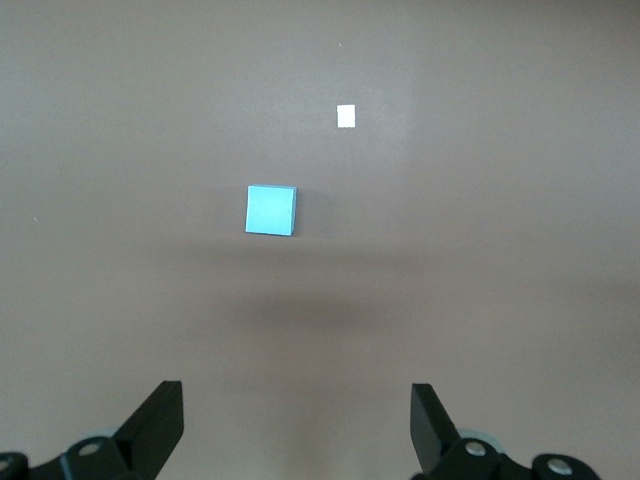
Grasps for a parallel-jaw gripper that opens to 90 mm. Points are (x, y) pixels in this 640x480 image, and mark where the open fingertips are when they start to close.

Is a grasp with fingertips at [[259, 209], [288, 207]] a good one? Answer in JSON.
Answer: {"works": false, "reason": "too_narrow"}

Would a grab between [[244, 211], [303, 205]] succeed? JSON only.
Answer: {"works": true}

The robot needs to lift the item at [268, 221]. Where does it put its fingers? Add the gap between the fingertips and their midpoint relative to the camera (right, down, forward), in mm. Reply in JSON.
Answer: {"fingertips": [[243, 206], [302, 210]], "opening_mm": 83, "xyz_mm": [-69, -50, 542]}

